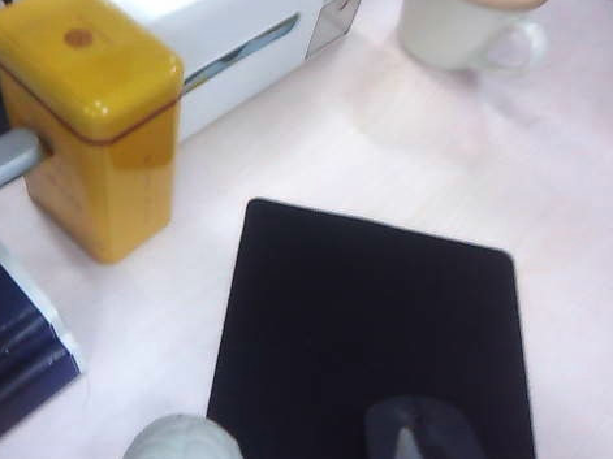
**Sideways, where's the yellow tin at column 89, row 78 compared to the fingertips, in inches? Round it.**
2 inches to the left

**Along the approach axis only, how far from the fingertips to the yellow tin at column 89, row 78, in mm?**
Approx. 187 millimetres

